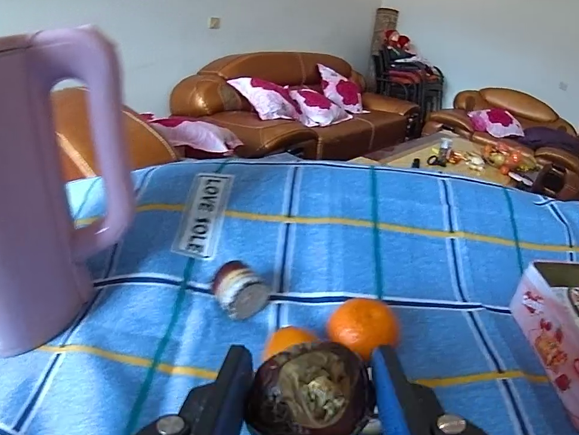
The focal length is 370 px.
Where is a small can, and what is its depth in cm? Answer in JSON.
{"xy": [239, 289], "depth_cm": 24.3}
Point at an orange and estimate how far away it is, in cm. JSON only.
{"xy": [362, 324], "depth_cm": 22.1}
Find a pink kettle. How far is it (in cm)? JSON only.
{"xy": [4, 246], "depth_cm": 17.2}
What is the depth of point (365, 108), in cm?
303.2
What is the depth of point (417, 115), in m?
3.28
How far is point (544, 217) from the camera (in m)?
0.35
